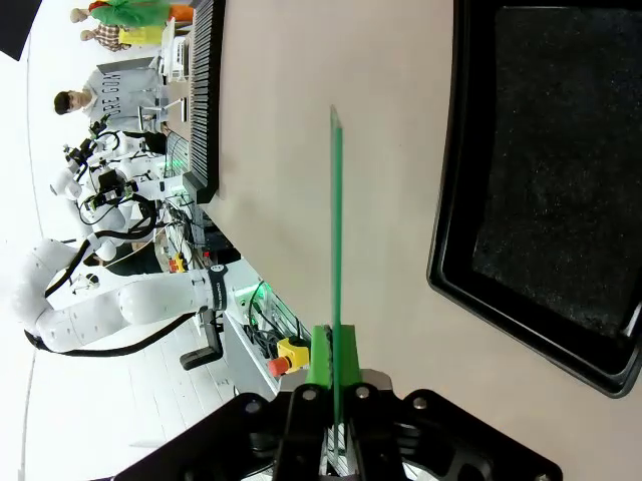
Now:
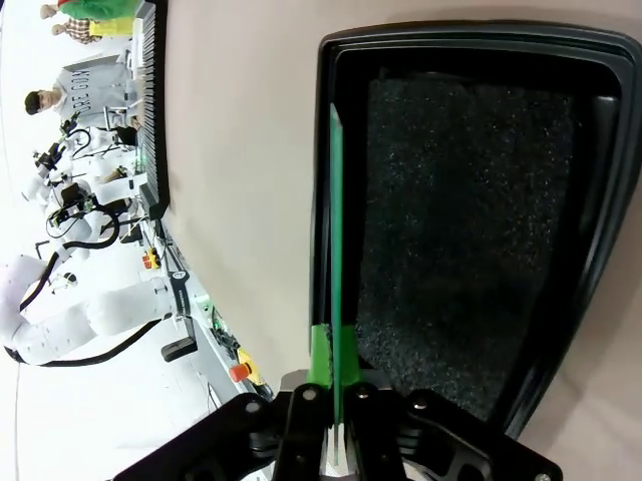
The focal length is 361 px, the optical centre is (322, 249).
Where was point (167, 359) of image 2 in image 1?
[185, 367]
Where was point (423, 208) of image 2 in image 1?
[558, 106]
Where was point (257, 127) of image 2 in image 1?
[352, 79]
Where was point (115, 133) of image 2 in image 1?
[143, 140]
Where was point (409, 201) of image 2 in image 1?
[544, 103]
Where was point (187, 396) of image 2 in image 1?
[203, 405]
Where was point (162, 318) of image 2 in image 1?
[196, 311]
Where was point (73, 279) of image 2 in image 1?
[95, 280]
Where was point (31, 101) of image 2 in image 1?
[61, 101]
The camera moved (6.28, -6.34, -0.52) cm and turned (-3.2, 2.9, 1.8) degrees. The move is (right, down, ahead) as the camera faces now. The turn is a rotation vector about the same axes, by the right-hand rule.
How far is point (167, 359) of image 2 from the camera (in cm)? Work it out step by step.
In image 1: (185, 367)
Lens distortion: too large to triangulate
Estimated depth ≈ 280.3 cm
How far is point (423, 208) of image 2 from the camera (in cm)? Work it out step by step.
In image 1: (558, 106)
Lens distortion: too large to triangulate
Estimated depth ≈ 14.5 cm
